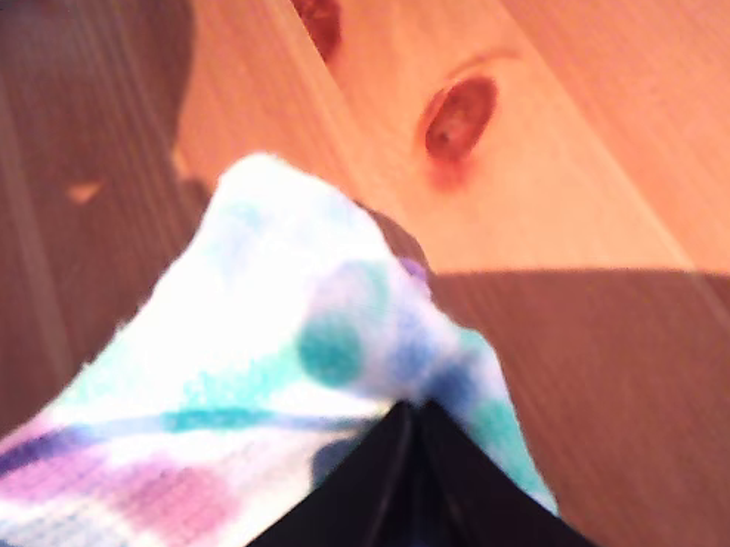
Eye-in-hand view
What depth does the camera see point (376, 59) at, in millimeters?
173 millimeters.
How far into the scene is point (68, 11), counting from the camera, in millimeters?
215 millimeters.
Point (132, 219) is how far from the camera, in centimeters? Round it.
18 centimeters.
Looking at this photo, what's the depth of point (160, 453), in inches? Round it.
5 inches.
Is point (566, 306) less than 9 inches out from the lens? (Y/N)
Y.
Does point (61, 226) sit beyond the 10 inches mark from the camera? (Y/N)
N.
